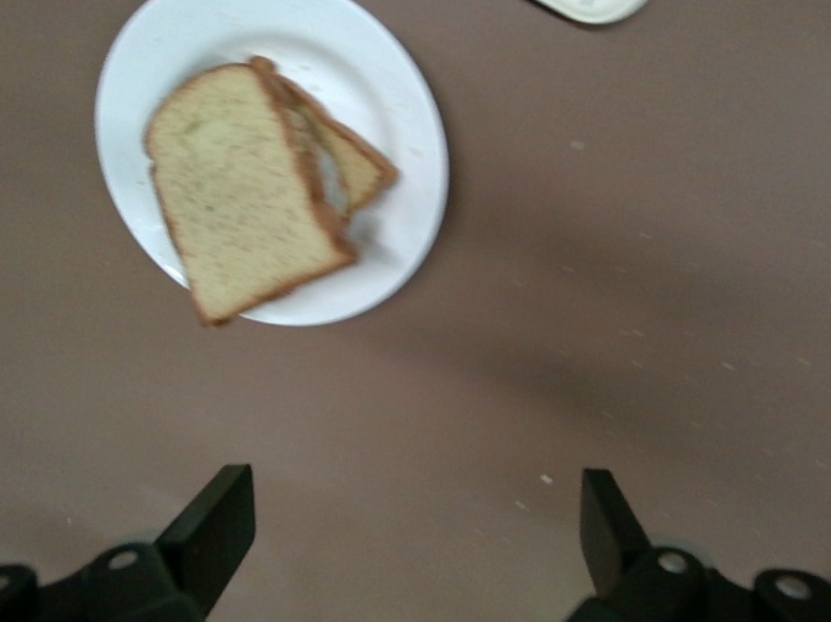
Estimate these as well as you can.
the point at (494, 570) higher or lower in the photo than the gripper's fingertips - lower
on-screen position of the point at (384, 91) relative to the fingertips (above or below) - above
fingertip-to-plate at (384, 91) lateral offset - left by 33 mm
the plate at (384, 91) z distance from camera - 339 mm
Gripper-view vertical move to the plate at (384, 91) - up
